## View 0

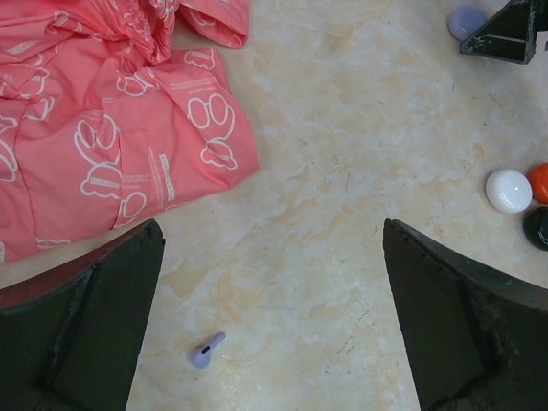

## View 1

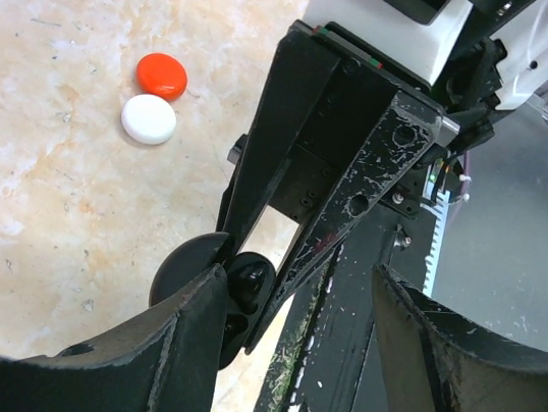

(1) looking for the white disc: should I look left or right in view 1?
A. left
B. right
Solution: A
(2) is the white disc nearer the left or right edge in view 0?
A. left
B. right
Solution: B
